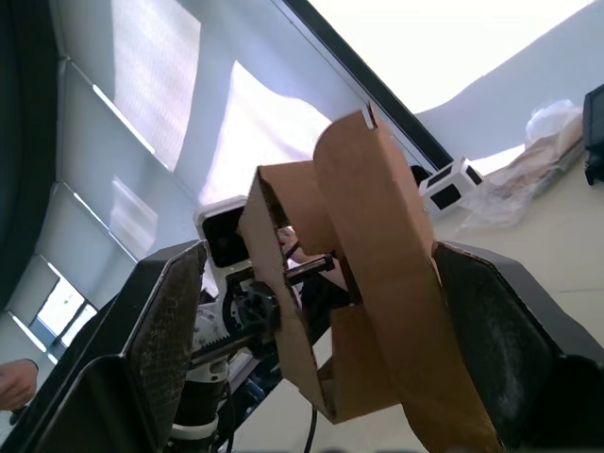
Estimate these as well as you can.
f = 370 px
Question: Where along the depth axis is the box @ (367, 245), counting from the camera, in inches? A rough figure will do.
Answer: 4 in

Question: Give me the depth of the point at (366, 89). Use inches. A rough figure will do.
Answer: 40 in

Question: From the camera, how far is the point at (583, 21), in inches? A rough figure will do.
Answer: 25 in

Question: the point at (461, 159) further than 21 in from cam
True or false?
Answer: true

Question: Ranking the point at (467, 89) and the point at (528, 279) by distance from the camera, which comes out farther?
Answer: the point at (467, 89)

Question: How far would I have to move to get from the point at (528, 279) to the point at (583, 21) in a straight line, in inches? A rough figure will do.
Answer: 32 in

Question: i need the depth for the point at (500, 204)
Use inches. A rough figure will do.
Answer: 23 in

